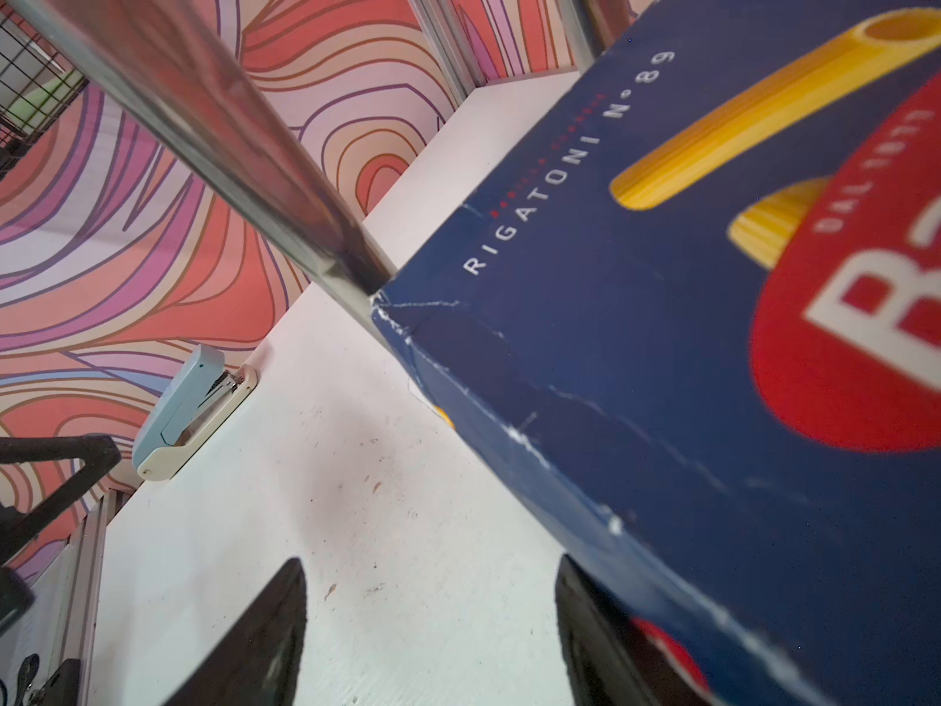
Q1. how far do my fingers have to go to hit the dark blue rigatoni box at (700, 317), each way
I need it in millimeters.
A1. Right 47 mm, up 62 mm, back 0 mm

